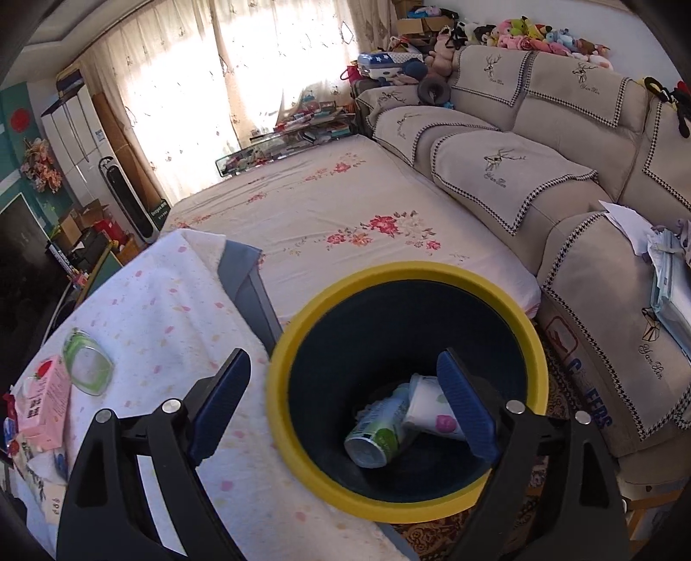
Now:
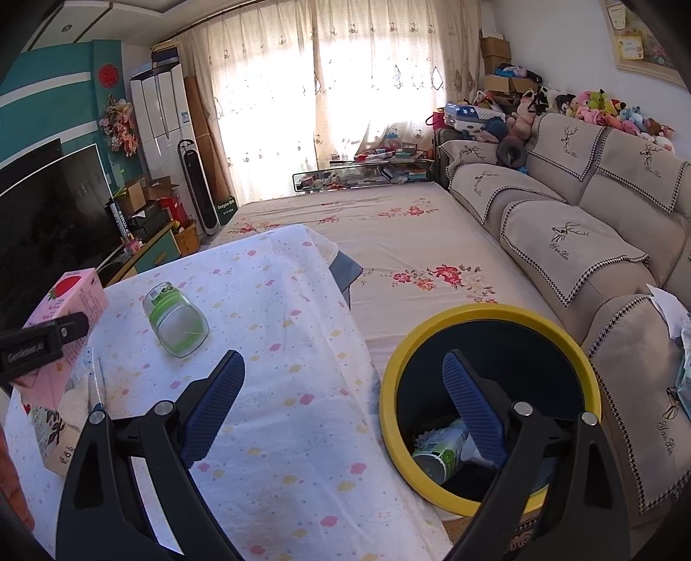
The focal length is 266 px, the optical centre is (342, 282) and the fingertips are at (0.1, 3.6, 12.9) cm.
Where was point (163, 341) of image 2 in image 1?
[80, 386]
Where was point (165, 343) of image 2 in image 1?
[85, 386]
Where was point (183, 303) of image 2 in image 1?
[83, 346]
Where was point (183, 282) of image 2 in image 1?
[93, 320]
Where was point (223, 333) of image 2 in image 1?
[123, 363]
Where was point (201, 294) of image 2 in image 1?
[106, 328]
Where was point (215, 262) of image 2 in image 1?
[112, 292]
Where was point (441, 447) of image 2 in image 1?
[373, 427]
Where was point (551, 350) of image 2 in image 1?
[480, 306]
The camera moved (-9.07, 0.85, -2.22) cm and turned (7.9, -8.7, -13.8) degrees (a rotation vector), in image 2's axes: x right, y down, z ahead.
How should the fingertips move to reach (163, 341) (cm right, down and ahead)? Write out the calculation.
Same point in image 1: (80, 386)
Lens distortion: too large to triangulate
Estimated depth ≈ 19.3 cm
Right of the camera ≈ -16.0 cm
Down from the camera ≈ 5.3 cm
From the fingertips = (right, down, depth) − fingertips = (-16.0, 5.3, 19.3) − (0.1, 3.6, 12.9) = (-16.1, 1.7, 6.4) cm
Between the fingers? no
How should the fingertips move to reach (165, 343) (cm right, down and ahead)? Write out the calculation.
Same point in image 1: (85, 386)
Lens distortion: too large to triangulate
Estimated depth ≈ 19.4 cm
Right of the camera ≈ -15.8 cm
Down from the camera ≈ 5.5 cm
From the fingertips = (right, down, depth) − fingertips = (-15.8, 5.5, 19.4) − (0.1, 3.6, 12.9) = (-15.9, 1.9, 6.5) cm
Between the fingers? no
